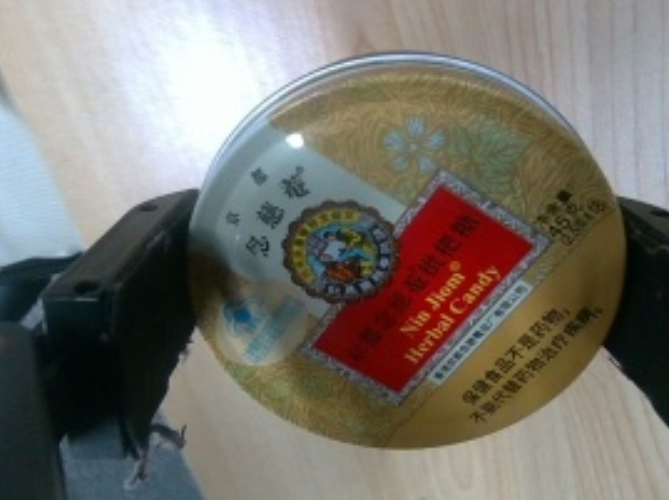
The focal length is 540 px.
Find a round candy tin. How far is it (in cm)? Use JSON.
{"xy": [409, 250], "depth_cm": 8.0}
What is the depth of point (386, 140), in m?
0.074
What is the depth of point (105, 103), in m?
0.195
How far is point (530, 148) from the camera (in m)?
0.074
